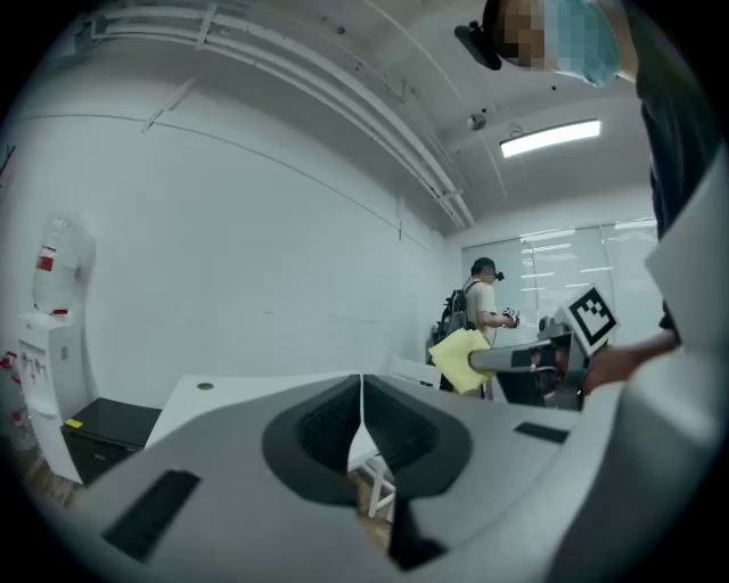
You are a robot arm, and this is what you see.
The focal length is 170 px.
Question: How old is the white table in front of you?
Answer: Can't tell from the photo.

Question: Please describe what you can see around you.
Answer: I'm in a white-walled room with pipes along the ceiling and a bright strip light, with a white table in front of my gripper. One person stands close by on the right, and another wearing a cap and a backpack is farther back. A water dispenser stands against the wall on the left.

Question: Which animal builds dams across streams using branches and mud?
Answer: Beavers build dams out of branches and mud.

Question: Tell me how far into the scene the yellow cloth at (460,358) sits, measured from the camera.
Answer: 0.20 meters

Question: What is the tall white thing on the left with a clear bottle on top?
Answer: It's a water dispenser.

